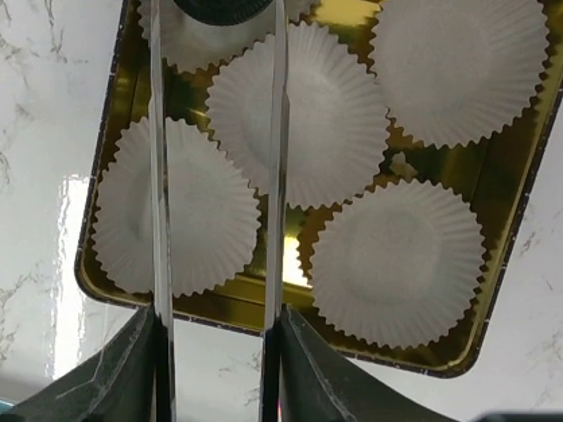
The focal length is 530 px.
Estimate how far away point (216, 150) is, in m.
0.223
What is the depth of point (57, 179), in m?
0.261
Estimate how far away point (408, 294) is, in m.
0.230
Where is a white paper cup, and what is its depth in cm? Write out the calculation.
Pixel: (459, 45)
Edges: (381, 87), (541, 6)
Size in the image = sqrt((541 - 381)**2 + (87 - 6)**2) = 179 px
Actual size ~ 6.8 cm
Distance from the camera = focal length * actual size / size in the image = 530 * 6.8 / 179 = 20.1 cm
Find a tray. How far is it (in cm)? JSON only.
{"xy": [492, 171], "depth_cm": 21.9}
